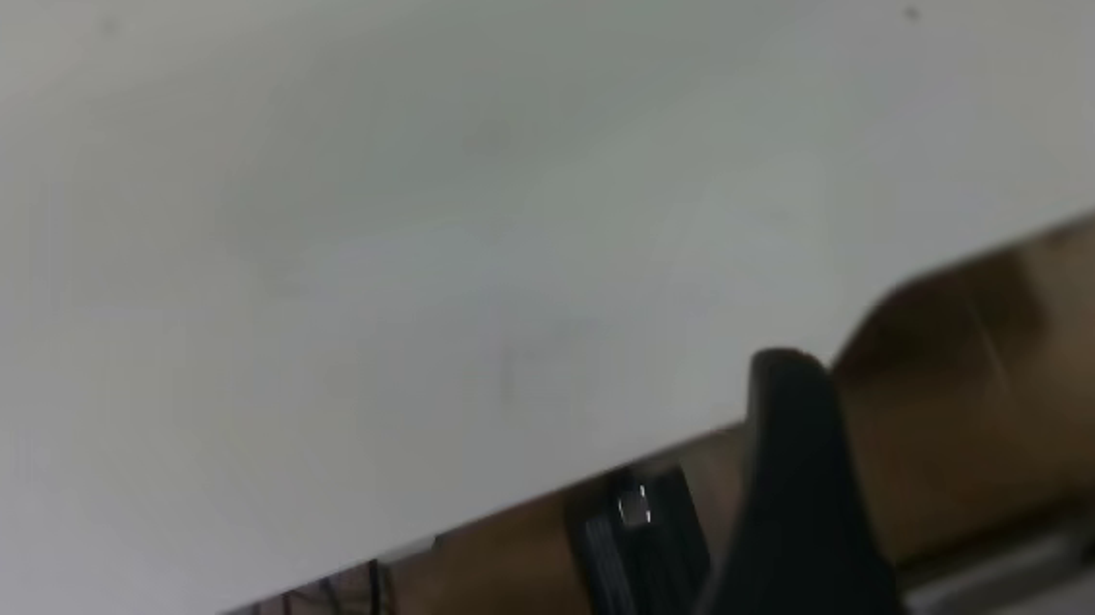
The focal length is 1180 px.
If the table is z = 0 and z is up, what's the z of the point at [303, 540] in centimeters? 0.0 cm
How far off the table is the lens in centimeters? 40.4 cm
